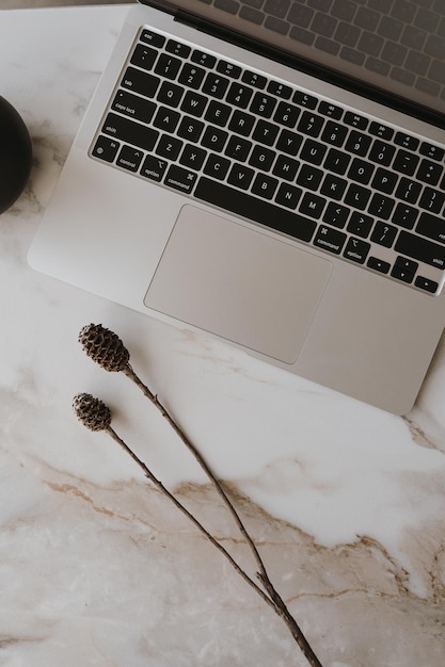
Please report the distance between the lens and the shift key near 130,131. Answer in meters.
0.75m.
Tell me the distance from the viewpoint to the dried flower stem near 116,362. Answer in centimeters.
75cm.
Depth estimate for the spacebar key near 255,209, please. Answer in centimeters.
75cm.
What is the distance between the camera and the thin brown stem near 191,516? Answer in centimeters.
75cm.
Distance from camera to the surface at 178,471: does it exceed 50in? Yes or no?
No.
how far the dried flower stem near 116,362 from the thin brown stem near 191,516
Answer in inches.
5in.
